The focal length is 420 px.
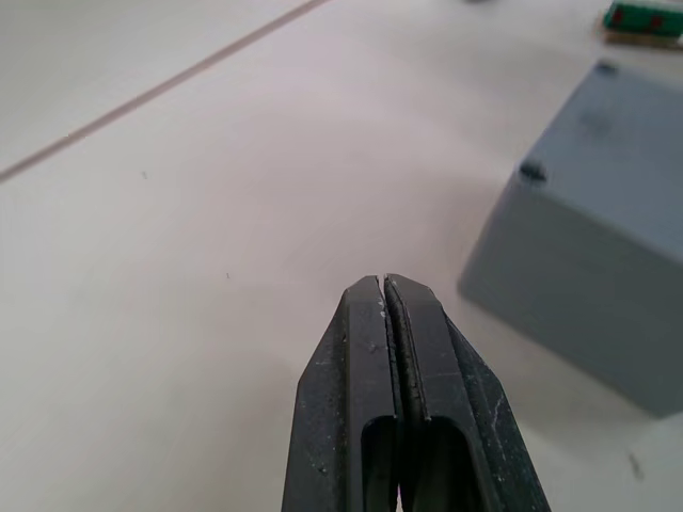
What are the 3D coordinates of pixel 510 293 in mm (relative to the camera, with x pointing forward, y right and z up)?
(129, 52, -12)

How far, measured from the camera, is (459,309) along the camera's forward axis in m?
0.141

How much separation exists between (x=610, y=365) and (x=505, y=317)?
0.032 meters

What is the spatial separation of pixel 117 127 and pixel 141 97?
22mm

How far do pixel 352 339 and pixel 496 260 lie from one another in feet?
0.237

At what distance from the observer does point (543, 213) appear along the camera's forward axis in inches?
4.22

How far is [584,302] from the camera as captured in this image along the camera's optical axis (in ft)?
0.376

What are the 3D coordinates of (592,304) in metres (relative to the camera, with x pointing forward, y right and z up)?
(0.114, 0.068, -0.013)

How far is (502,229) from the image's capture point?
11.7 centimetres

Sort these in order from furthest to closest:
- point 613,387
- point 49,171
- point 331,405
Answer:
point 49,171 > point 613,387 > point 331,405

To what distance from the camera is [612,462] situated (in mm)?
116

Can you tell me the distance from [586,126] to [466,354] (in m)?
0.086

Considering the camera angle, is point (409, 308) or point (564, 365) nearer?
point (409, 308)

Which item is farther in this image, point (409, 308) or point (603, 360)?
point (603, 360)

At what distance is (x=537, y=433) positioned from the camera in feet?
0.392

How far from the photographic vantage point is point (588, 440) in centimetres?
11.9

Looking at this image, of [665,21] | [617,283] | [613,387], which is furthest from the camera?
[665,21]

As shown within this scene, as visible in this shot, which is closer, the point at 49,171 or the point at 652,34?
the point at 49,171

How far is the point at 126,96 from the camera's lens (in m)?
0.200

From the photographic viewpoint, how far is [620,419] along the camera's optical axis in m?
0.122

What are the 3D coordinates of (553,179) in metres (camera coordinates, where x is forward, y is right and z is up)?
(0.104, 0.052, 0.019)

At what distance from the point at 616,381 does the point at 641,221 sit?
0.055 meters
